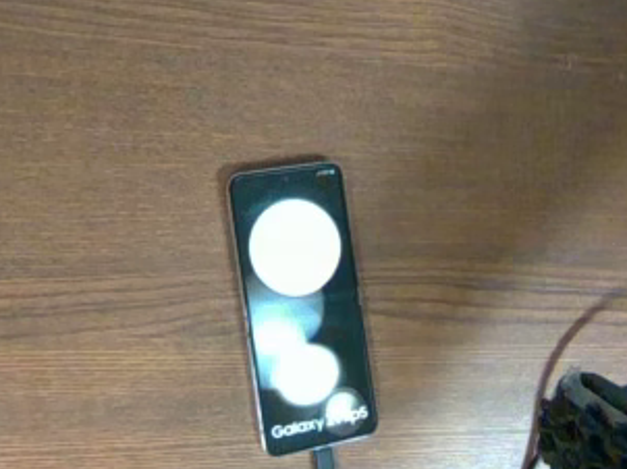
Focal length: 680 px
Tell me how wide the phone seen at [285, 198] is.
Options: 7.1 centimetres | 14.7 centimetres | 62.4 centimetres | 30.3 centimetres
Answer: 7.1 centimetres
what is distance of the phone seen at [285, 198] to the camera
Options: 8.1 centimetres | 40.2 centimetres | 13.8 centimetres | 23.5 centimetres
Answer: 40.2 centimetres
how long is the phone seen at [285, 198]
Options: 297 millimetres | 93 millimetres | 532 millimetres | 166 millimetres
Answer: 166 millimetres
